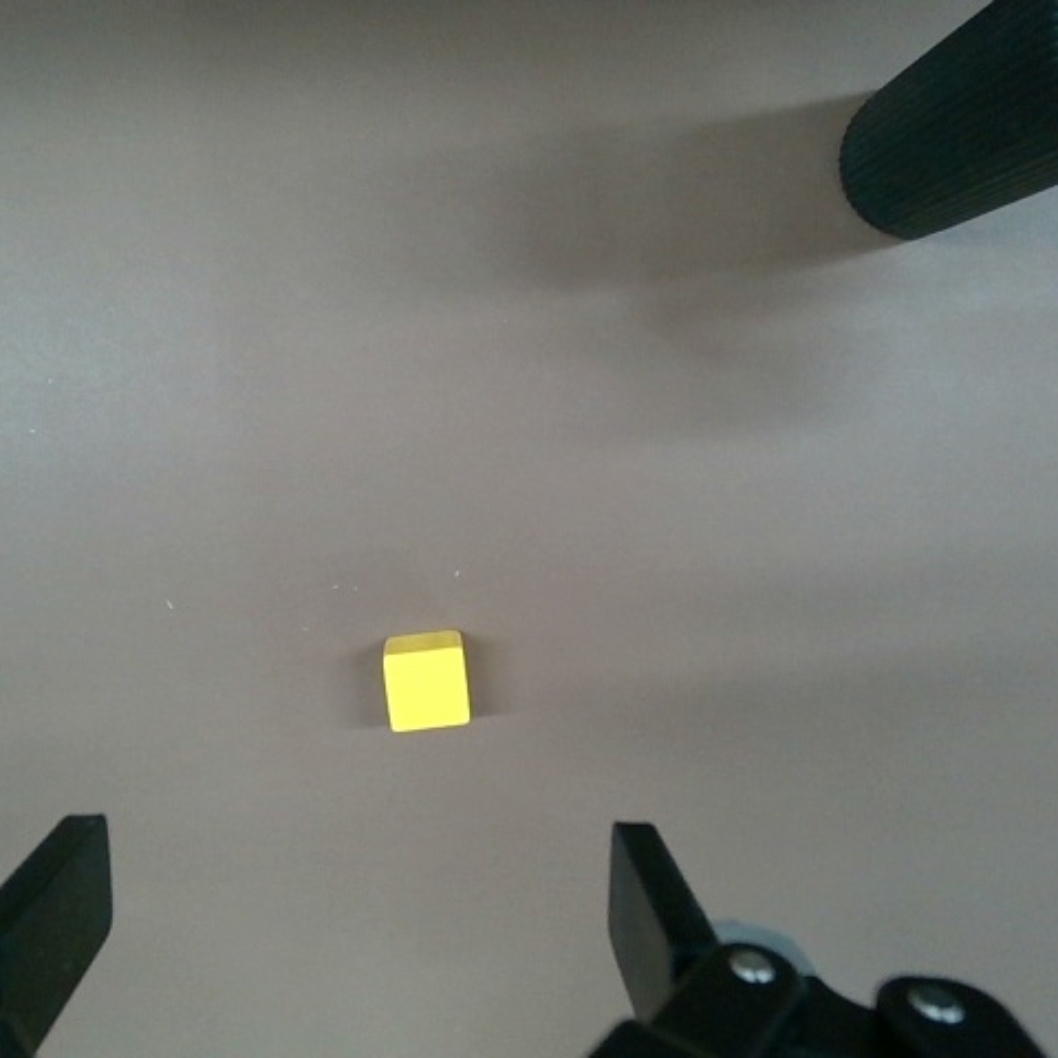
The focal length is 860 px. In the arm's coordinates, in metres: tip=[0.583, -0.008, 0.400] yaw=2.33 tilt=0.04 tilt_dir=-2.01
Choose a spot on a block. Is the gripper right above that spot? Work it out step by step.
Block: pixel (426, 679)
Spot straight below the gripper: (410, 572)
Error right in the picture ~ 0.009 m
Error up in the picture ~ -0.060 m
Picture right, in the arm's axes = (cos(yaw), sin(yaw)) = (cos(2.33), sin(2.33)) = (-0.688, 0.725)
Picture up, in the arm's axes = (-sin(yaw), cos(yaw)) = (-0.725, -0.688)
Move = error right * picture right + error up * picture up = 0.009 * (-0.688, 0.725) + (-0.060) * (-0.725, -0.688) = (0.037, 0.048) m
Goal = tip + move = (0.583, -0.008) + (0.037, 0.048) = (0.620, 0.040) m
Length of the move = sqrt(0.037**2 + 0.048**2) = 0.061 m
Lined up (within 0.02 m)? 0.061 >= 0.02, so no
